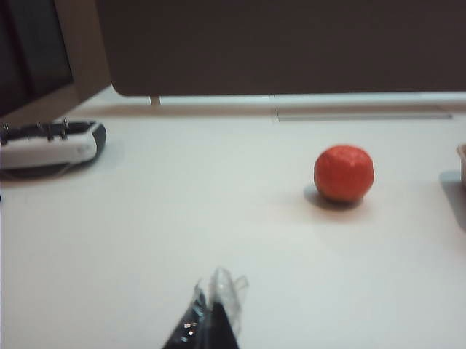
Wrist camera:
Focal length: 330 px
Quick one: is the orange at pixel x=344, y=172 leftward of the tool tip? No.
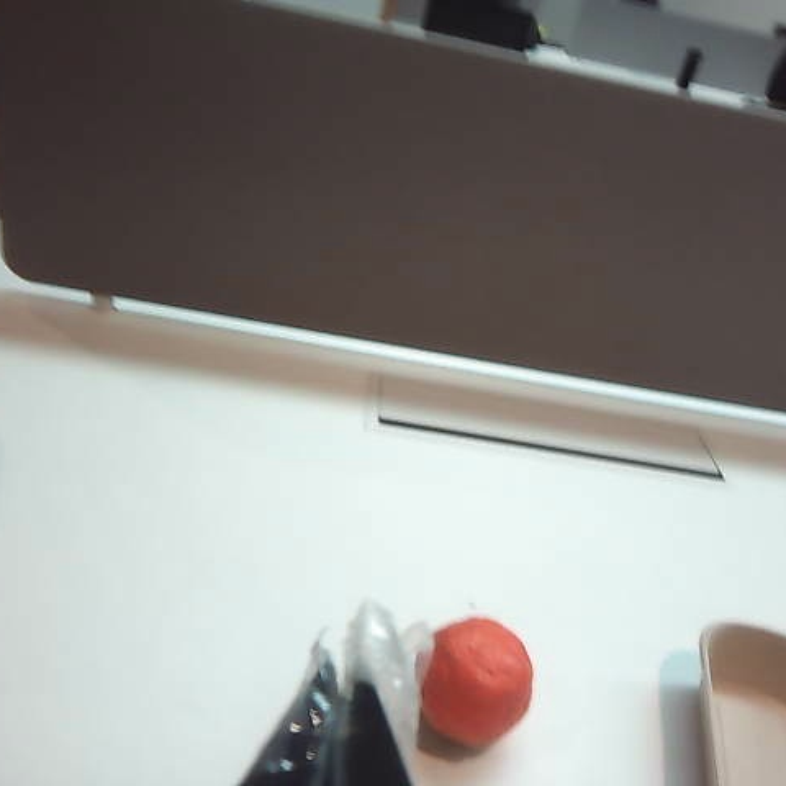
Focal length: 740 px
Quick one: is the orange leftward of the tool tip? No.
